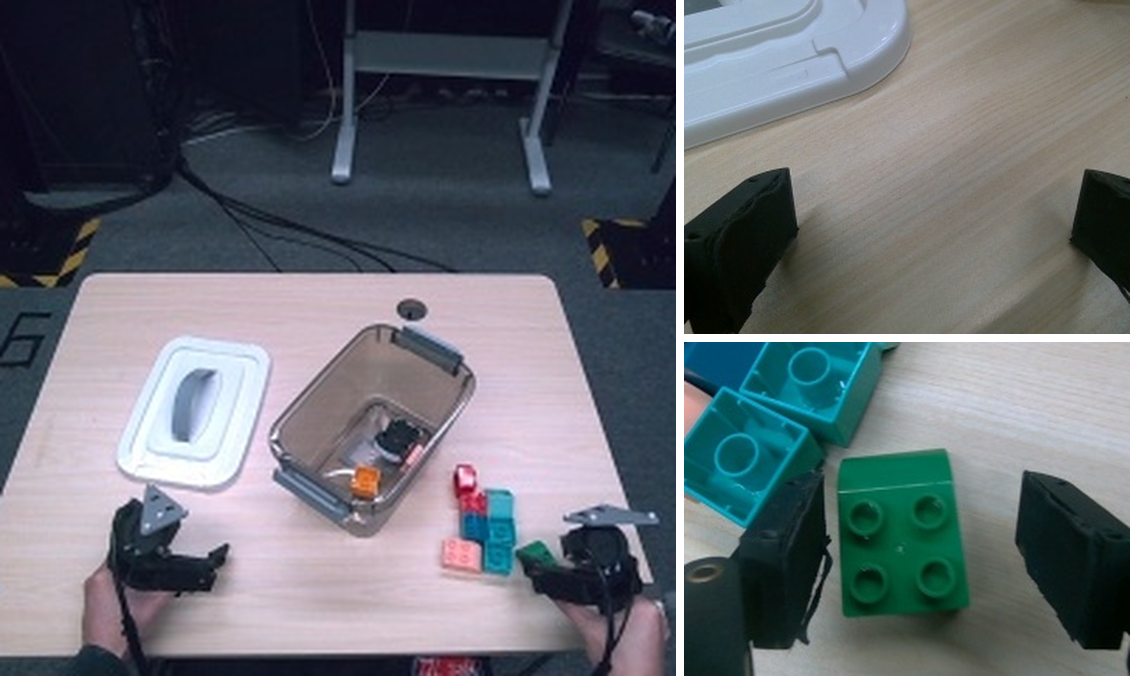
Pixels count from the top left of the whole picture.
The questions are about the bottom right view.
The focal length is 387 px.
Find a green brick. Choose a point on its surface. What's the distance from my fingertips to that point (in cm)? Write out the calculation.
Where the fingertips would meet: pixel (919, 503), depth ≈ 11.2 cm
Green brick: pixel (901, 531), depth ≈ 10.5 cm
Forward = object depth − fingertip depth = 10.5 − 11.2 = -0.7 cm
Right of the fingertips ≈ -0.5 cm
Down from the fingertips ≈ 0.7 cm
Distance = √(forward² + right² + down²) = √((-0.7)² + (-0.5)² + 0.7²) = 1.1 cm
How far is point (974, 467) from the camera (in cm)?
12.5
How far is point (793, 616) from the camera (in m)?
0.071
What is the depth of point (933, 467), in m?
0.110
